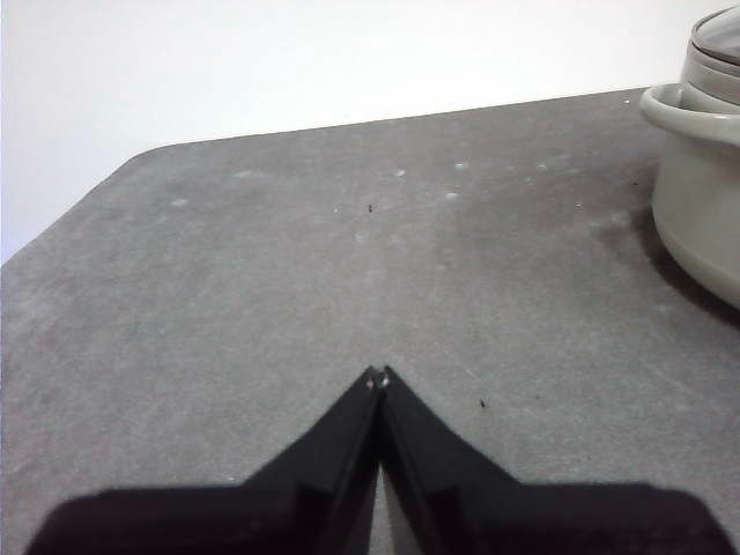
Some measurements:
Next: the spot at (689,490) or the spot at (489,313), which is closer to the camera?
The spot at (689,490)
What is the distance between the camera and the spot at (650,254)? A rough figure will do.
37 centimeters
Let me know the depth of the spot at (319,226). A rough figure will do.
47 centimeters
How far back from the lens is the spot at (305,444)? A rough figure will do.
9 centimeters
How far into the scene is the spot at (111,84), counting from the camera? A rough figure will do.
71 centimeters
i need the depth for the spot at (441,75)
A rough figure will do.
70 centimeters
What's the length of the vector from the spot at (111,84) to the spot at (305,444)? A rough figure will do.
77 centimeters
